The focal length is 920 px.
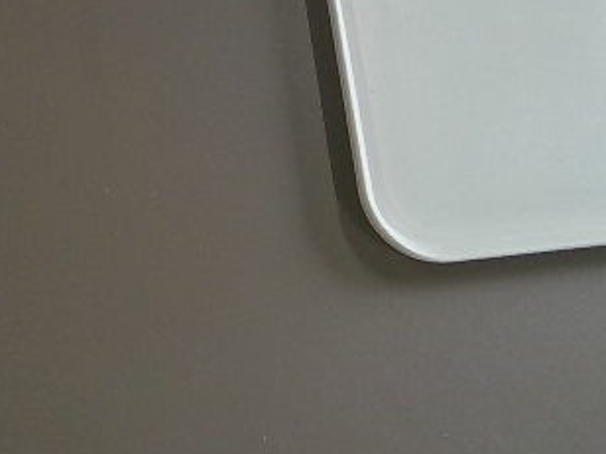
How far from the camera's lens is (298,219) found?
39.4cm

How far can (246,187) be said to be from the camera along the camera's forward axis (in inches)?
15.32

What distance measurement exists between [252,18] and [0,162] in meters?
0.13

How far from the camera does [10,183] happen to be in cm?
35.9

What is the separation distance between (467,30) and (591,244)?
4.48 inches

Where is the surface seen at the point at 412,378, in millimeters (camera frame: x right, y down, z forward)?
(45, 63, 396)

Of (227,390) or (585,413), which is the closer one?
(227,390)

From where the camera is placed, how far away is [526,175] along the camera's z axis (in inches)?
16.97

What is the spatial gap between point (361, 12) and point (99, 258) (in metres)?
0.17

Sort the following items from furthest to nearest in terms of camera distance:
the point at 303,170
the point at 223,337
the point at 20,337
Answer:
the point at 303,170
the point at 223,337
the point at 20,337

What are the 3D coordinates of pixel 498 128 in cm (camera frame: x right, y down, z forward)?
(9.1, -4.6, 43.2)

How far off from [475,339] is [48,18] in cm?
22.9

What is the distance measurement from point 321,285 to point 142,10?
142 mm

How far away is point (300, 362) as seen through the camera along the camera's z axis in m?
0.38

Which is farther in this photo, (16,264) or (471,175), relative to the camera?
(471,175)

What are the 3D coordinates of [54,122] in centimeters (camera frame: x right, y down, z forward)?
(-10.2, -4.3, 36.8)

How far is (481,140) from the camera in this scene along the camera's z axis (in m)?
0.43

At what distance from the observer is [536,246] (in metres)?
0.42

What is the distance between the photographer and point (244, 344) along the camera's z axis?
1.235 ft

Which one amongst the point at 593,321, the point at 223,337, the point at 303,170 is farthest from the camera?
the point at 593,321

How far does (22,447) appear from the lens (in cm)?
34.3

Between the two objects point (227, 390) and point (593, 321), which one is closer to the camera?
point (227, 390)

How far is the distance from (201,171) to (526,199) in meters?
0.15
